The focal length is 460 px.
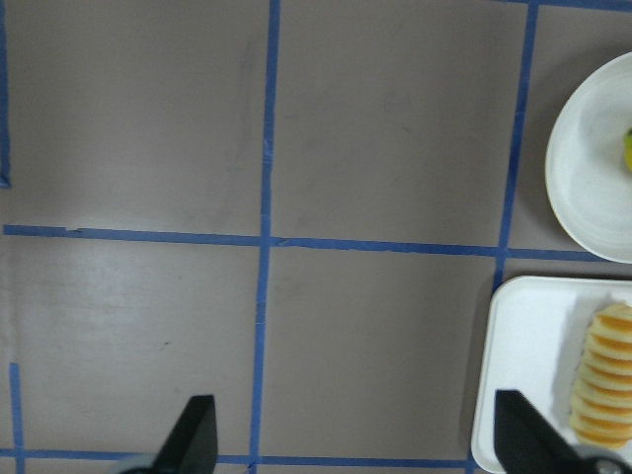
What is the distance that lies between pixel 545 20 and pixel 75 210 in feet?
1.567

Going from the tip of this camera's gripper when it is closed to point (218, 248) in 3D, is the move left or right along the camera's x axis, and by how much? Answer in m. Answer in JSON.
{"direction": "left", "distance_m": 0.110}

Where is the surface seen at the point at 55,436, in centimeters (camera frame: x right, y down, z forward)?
(-27.8, 21.2, 48.3)

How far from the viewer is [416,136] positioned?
0.440 m

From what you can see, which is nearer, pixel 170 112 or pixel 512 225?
pixel 170 112

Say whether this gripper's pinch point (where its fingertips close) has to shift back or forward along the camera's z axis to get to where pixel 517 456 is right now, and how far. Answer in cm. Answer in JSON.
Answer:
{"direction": "back", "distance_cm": 3.1}

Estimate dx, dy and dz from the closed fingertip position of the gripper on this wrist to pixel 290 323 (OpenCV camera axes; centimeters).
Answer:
(-4.0, 3.1, 31.0)

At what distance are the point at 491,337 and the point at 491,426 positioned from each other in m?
0.103

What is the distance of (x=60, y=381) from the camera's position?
47.2 cm

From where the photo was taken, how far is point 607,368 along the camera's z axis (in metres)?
0.449

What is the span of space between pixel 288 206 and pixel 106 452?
33.0cm

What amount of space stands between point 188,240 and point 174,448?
1.155ft

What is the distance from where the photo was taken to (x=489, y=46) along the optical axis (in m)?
0.427

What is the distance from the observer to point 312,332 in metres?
0.473

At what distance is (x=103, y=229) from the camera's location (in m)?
0.445

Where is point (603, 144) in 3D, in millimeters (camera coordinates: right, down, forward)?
(277, -90, 443)

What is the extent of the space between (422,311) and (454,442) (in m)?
0.158

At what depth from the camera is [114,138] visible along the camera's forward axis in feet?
1.409

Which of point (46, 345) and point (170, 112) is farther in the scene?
point (46, 345)

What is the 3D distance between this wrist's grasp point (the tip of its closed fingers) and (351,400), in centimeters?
34.9

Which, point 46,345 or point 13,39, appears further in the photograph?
point 46,345

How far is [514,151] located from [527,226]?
0.251 ft

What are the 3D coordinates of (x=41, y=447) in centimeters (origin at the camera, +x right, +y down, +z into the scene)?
(-29.4, 22.5, 48.5)

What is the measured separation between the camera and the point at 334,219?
1.482 ft

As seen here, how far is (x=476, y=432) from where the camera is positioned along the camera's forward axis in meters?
0.496
